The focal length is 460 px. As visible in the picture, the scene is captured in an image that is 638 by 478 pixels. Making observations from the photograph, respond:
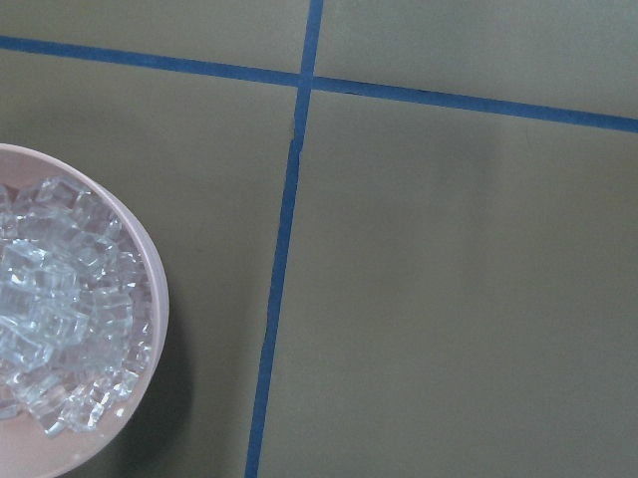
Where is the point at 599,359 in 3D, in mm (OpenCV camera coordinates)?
(216, 95, 356)

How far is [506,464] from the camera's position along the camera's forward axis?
14.15 inches

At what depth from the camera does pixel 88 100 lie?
0.356m

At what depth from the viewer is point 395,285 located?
0.357 m

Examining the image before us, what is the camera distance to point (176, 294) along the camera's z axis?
1.177 ft

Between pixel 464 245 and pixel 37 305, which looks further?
pixel 464 245

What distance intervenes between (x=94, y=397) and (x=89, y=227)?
11.5cm

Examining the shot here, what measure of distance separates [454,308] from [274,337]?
0.462 feet

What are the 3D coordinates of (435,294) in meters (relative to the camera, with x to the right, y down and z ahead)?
(0.089, 0.044, 0.356)

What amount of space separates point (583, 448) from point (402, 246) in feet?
0.698

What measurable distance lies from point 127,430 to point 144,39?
1.004 feet

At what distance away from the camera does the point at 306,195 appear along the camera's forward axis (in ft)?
1.166

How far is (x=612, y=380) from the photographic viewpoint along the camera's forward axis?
1.170ft

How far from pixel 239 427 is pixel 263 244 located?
0.477 feet

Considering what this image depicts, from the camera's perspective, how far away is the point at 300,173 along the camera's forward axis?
35.5cm

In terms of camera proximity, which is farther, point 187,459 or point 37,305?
point 187,459

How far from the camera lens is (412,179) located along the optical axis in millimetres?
354

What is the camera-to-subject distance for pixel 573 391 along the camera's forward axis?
357 mm

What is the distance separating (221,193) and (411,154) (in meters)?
0.149

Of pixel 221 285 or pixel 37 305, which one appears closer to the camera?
pixel 37 305

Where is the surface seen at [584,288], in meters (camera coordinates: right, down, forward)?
(0.203, 0.039, 0.354)
